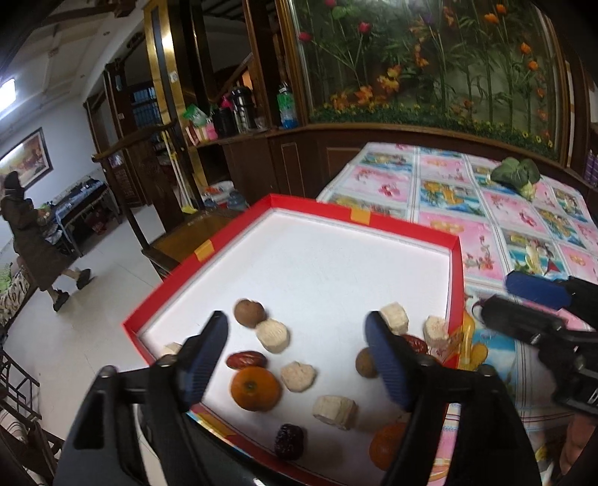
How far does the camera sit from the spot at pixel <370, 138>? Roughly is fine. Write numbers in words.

One hundred eighteen centimetres.

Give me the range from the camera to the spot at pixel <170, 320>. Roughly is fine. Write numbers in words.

Twenty centimetres.

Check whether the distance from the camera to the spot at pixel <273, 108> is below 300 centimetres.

Yes.

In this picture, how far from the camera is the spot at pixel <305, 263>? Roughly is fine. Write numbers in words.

Twenty-five centimetres.

